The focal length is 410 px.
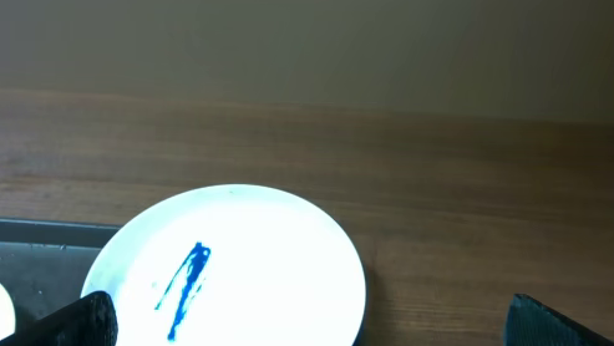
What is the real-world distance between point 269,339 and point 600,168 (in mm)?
474

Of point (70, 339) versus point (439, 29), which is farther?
point (439, 29)

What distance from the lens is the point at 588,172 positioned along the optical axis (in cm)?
49.2

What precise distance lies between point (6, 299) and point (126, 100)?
391mm

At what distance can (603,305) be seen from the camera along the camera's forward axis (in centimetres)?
31.4

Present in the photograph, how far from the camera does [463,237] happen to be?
1.232ft

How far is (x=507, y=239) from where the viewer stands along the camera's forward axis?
37.6 centimetres

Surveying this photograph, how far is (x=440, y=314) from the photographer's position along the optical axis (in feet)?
0.983

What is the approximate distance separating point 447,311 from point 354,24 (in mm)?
391

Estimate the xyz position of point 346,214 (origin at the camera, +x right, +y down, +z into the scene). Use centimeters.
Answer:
(3.9, 4.0, 39.2)

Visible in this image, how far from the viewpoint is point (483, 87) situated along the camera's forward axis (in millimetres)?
588

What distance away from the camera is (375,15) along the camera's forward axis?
53.6 cm

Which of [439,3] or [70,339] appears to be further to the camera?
[439,3]

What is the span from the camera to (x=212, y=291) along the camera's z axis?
0.286 metres

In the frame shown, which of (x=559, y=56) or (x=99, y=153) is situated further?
(x=559, y=56)

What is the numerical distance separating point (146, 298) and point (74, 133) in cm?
31.5

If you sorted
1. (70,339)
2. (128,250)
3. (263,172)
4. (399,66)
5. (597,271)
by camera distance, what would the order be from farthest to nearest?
(399,66) → (263,172) → (597,271) → (128,250) → (70,339)

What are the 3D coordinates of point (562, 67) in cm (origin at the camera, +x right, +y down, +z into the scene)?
(36.5, -15.1, 56.7)

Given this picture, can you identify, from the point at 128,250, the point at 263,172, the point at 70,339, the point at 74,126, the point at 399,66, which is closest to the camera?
the point at 70,339

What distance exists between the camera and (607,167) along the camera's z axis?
0.504 meters

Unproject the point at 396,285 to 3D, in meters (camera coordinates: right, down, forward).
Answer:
(0.071, 0.089, 0.321)

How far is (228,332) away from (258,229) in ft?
0.289
